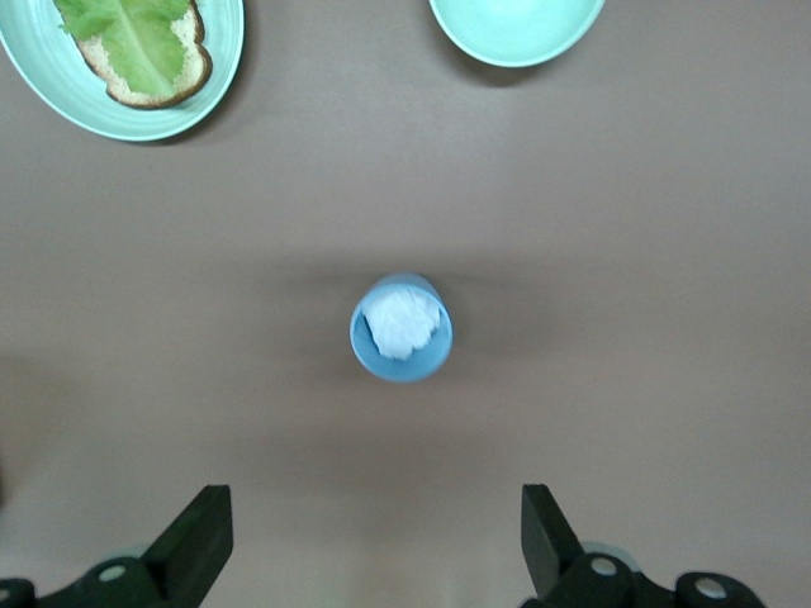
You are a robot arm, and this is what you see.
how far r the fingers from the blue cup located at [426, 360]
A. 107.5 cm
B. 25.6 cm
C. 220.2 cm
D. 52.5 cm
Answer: B
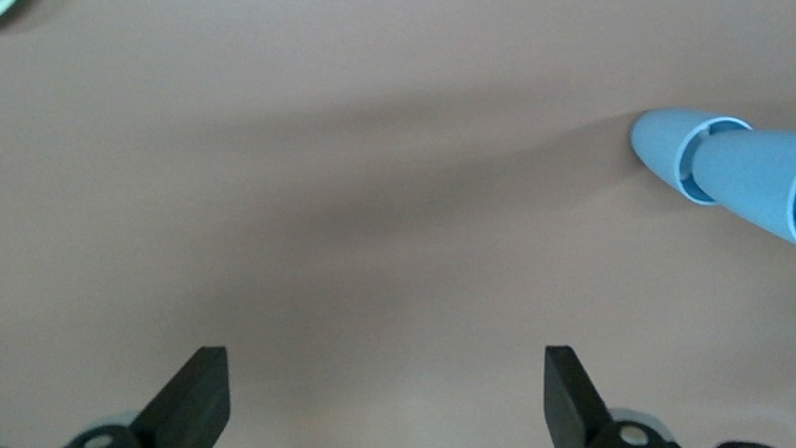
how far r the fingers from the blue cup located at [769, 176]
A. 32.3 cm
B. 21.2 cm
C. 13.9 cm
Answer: A
